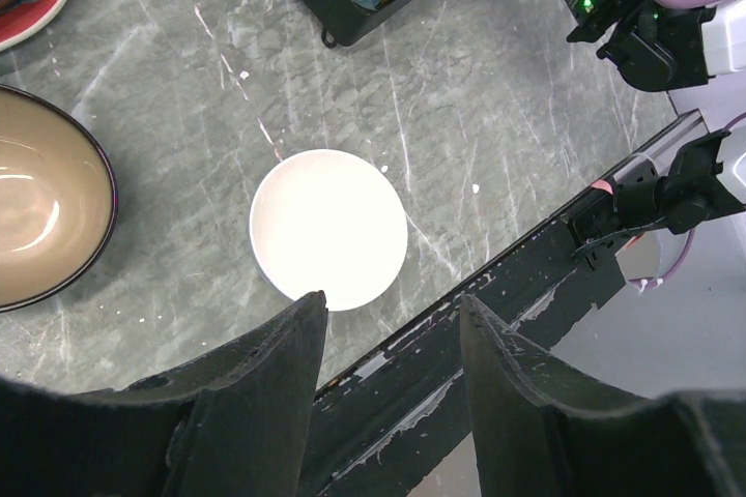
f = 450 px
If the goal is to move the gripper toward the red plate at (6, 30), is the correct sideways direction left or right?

left

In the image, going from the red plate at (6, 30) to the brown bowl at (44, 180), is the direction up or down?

down

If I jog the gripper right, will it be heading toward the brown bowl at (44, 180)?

no

